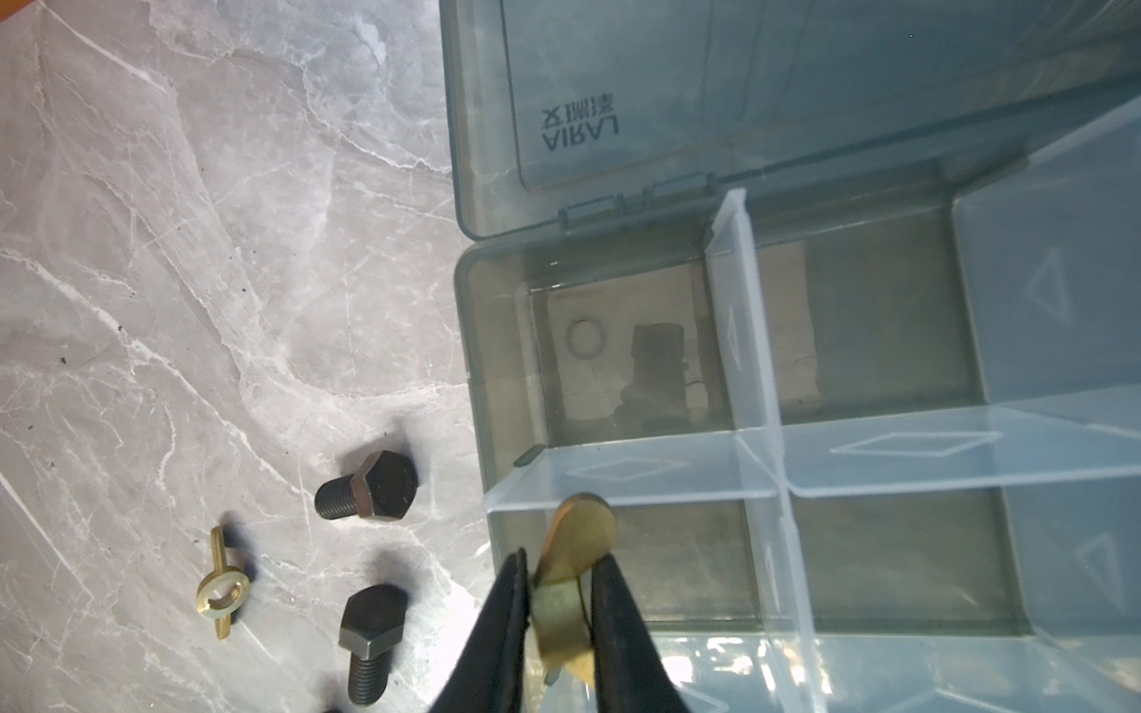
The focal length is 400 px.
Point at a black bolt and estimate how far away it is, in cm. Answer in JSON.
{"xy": [370, 622], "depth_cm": 15.9}
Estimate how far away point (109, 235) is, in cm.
21.8
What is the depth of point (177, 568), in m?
0.209
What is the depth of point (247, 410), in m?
0.196
